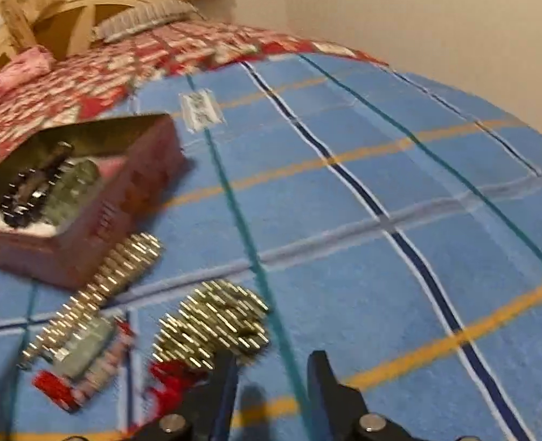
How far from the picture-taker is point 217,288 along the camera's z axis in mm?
160

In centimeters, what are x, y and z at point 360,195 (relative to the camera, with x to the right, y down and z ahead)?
(5.7, -1.7, 20.6)

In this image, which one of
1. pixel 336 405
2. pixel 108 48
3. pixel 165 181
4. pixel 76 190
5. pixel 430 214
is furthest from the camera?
pixel 108 48

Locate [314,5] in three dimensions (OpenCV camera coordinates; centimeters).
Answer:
(27.9, -141.0, 179.4)

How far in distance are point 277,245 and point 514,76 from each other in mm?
1238

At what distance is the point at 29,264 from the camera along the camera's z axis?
17.6 centimetres

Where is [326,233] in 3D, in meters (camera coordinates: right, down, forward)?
(0.032, 0.007, 0.186)

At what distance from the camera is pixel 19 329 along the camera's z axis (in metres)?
0.158

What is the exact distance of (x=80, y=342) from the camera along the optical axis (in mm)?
143

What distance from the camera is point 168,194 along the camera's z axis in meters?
0.240

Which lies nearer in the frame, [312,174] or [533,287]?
[533,287]

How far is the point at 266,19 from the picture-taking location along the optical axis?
2.184 meters

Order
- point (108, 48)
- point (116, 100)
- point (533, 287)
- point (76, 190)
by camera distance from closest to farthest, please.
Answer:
point (533, 287) → point (76, 190) → point (116, 100) → point (108, 48)

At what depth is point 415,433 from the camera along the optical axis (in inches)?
3.85

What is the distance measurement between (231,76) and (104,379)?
377 mm

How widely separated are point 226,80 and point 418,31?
1.267m

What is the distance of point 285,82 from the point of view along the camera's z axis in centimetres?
36.8

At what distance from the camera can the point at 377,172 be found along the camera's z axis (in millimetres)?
222

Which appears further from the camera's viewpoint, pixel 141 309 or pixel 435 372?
pixel 141 309

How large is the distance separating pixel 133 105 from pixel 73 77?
32.98 inches

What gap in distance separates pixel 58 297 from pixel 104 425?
0.099 meters

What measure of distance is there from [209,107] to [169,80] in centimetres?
11.2

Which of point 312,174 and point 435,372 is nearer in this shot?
point 435,372
